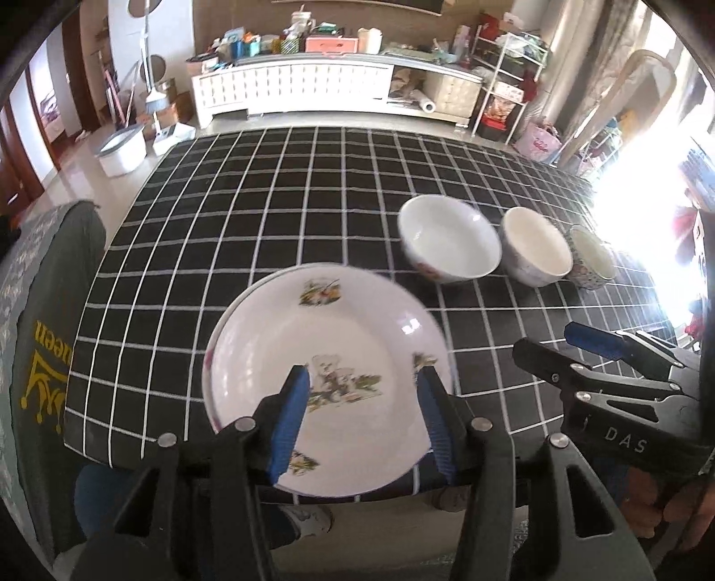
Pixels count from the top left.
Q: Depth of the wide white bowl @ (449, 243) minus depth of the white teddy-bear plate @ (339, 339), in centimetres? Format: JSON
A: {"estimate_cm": 7.0}
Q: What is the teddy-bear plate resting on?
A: The plate is on a black table surface with a white grid pattern.
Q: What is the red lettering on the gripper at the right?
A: The lettering is white, reading "DAS".
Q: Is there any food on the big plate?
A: No, the big plate has only printed pictures on it.
